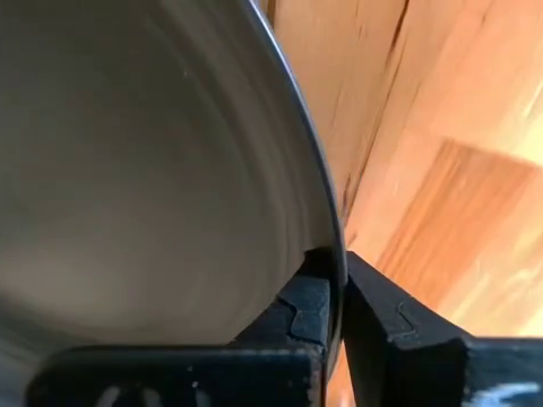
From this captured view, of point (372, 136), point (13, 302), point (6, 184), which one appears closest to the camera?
point (372, 136)

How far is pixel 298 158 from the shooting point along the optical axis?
0.332 feet

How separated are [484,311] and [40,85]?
7.41 inches

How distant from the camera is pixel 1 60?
0.12m

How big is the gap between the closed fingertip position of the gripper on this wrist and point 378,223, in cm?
3.8

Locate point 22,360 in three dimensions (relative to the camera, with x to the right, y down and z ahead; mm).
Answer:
(-118, 75, 182)

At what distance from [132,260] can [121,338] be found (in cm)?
4.2

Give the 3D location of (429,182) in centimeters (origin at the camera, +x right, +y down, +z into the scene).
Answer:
(5.5, -0.7, 12.3)

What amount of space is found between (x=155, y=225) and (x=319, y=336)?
94 mm

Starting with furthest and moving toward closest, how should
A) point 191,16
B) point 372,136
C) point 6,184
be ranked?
point 6,184 → point 372,136 → point 191,16

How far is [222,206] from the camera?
0.413 ft

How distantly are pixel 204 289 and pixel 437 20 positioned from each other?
0.392ft

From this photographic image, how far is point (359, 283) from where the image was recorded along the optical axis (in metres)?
0.08

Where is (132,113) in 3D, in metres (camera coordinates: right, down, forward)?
(-0.044, -0.028, 0.119)

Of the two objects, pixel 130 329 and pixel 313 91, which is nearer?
pixel 313 91

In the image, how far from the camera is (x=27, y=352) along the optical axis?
0.18 m

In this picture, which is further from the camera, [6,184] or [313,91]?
[6,184]

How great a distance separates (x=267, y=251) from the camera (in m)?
0.12

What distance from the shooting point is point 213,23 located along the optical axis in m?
0.10

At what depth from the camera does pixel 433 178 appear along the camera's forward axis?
4.79 inches

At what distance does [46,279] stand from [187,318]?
0.208 ft

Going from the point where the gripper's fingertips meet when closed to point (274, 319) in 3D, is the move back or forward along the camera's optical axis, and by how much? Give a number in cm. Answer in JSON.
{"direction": "back", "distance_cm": 4.2}

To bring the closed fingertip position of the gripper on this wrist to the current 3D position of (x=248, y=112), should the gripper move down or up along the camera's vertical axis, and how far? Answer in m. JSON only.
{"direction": "up", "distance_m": 0.045}

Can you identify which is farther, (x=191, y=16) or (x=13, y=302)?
(x=13, y=302)

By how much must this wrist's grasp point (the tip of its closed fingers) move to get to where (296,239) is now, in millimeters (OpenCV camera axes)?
(-10, -8, 6)

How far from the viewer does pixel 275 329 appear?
2.45 inches

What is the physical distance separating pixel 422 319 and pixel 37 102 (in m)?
0.13
